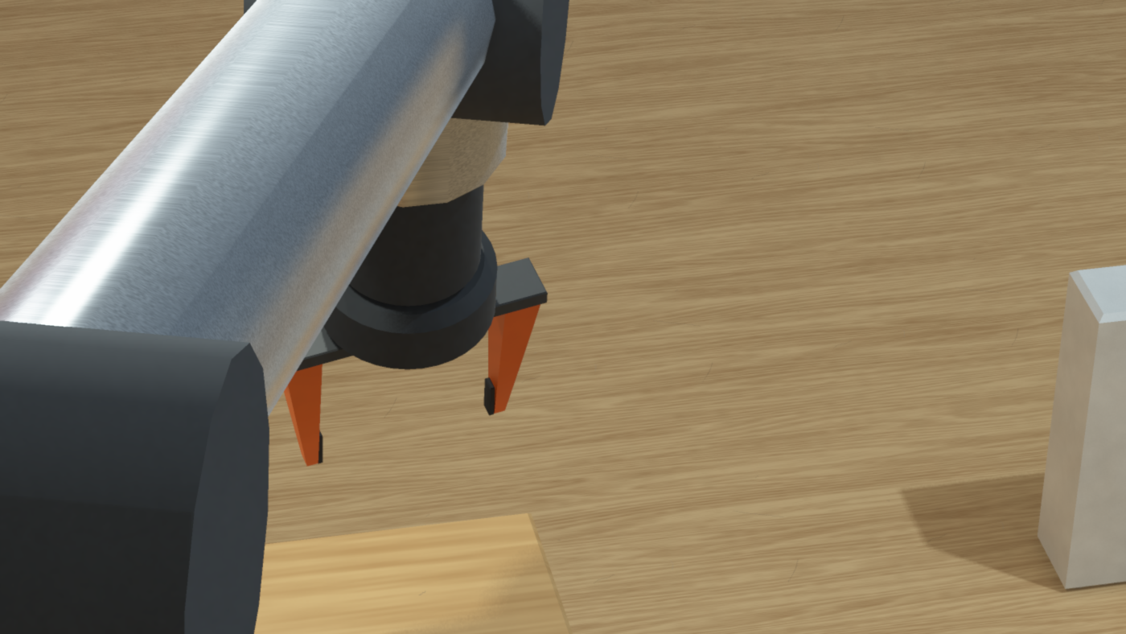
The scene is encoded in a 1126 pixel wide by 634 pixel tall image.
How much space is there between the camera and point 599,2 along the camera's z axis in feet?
10.007

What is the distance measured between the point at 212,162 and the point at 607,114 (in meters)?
2.060

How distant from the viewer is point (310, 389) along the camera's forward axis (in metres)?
1.271

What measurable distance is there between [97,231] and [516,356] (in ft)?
1.681

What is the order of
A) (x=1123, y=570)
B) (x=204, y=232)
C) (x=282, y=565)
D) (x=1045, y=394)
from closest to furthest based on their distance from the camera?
(x=204, y=232) < (x=282, y=565) < (x=1123, y=570) < (x=1045, y=394)

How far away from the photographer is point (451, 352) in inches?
49.12

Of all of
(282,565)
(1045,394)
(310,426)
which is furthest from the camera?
(1045,394)

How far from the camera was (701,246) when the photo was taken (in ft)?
9.031

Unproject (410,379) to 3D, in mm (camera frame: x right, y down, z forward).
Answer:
(-108, 44, 2605)

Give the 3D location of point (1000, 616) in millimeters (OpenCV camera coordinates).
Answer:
(286, 196, 2401)

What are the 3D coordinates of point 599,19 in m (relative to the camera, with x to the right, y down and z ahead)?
(0.030, -0.245, 3.027)

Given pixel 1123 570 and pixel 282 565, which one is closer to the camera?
pixel 282 565

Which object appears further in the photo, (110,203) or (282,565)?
(282,565)

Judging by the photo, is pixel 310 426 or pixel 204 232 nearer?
pixel 204 232

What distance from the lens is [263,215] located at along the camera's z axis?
84.2 cm

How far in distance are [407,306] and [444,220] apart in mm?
44

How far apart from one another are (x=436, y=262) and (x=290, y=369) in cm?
37.7

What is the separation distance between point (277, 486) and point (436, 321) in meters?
1.278

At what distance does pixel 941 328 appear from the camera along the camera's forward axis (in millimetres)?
2671

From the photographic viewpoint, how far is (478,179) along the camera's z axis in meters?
1.188

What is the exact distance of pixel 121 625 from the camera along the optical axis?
26.61 inches

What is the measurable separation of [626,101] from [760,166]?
0.456 ft

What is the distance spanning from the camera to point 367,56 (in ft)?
3.175
